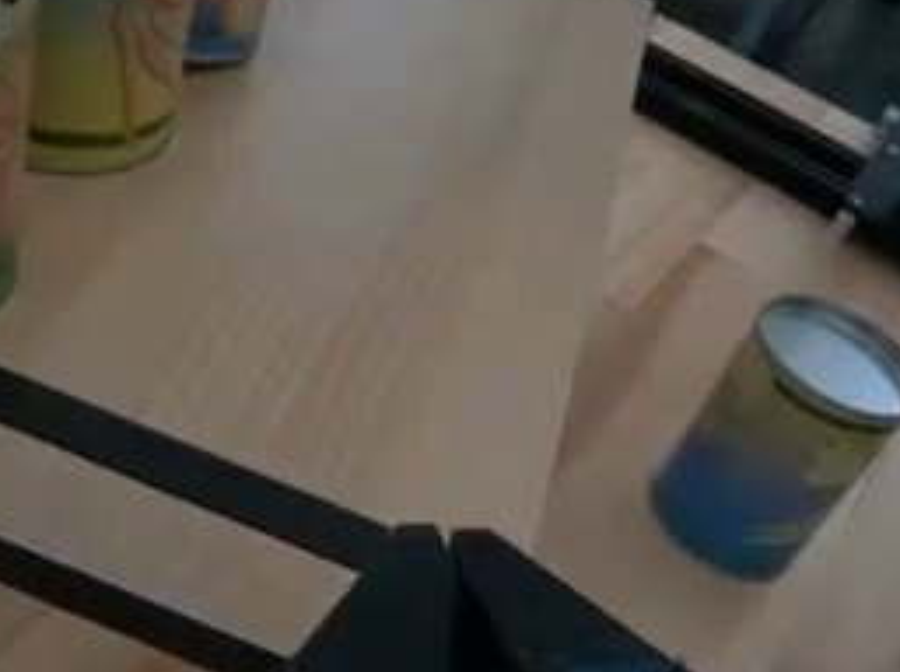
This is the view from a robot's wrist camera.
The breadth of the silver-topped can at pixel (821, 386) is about 6.1 cm.
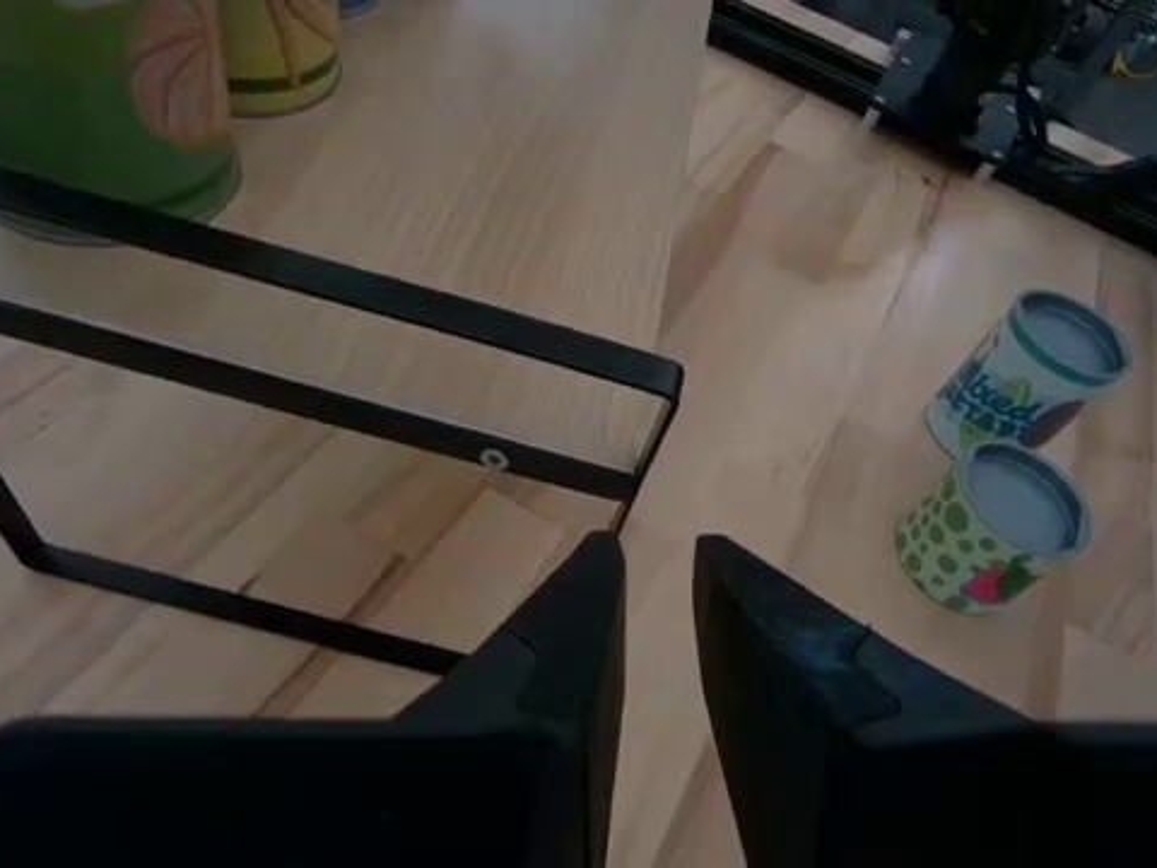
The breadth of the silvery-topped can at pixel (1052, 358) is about 5.9 cm.
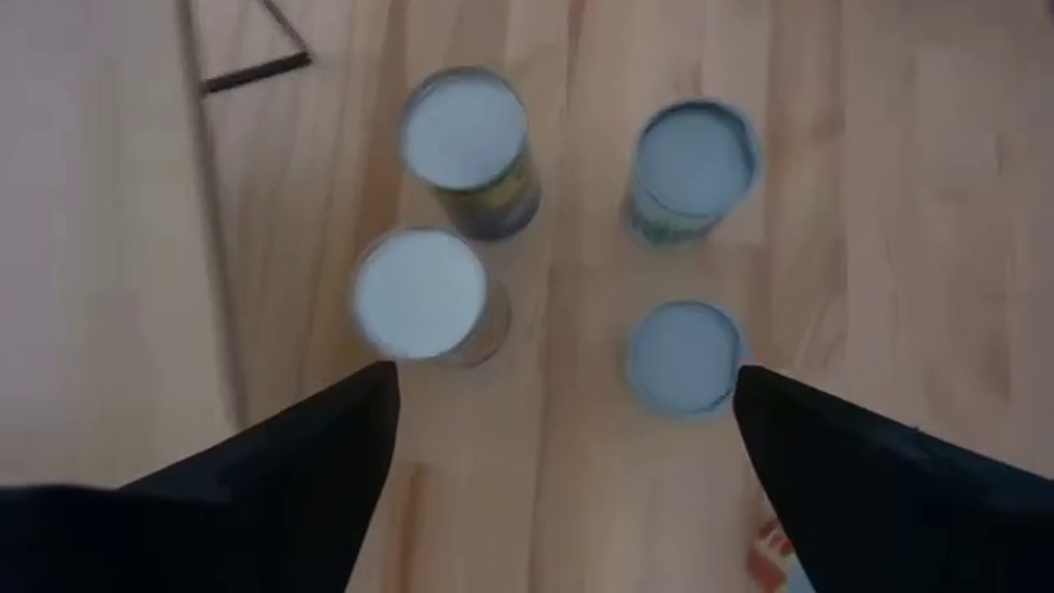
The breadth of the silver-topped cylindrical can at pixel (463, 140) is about 6.3 cm.
